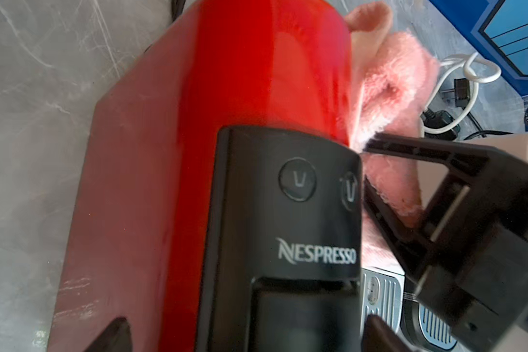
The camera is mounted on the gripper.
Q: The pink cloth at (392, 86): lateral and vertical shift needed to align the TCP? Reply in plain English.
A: Approximately 2.8 in right and 1.6 in up.
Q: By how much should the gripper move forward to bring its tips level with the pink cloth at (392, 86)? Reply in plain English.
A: Estimated 3.7 in.
